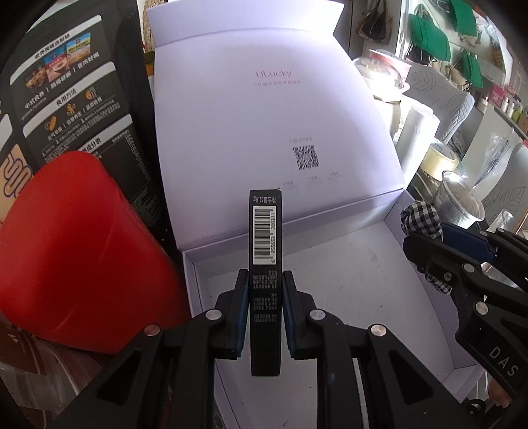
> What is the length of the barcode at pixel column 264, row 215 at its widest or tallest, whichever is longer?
around 1.3 inches
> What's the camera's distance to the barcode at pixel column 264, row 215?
around 4.4 inches
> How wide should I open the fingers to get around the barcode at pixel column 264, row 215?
around 0.5 inches
